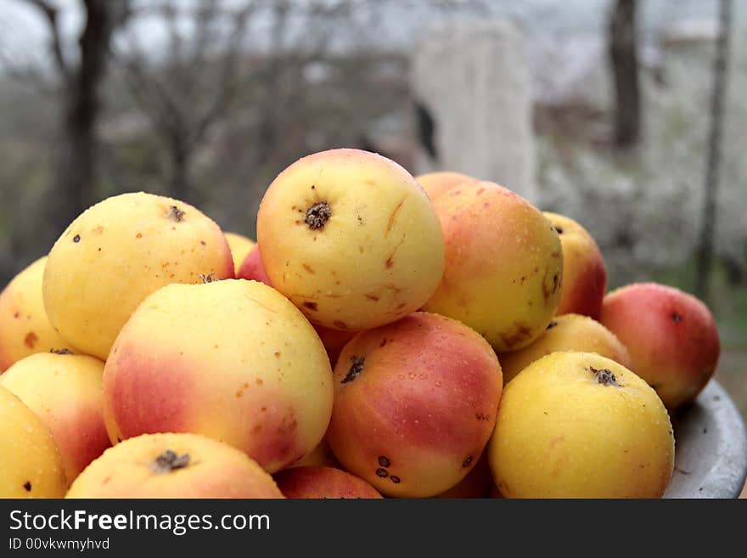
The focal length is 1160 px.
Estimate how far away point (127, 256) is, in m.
0.429
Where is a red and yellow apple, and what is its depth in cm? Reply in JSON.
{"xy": [221, 371], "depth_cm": 39.3}
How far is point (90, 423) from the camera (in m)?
0.423
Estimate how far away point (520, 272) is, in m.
0.442
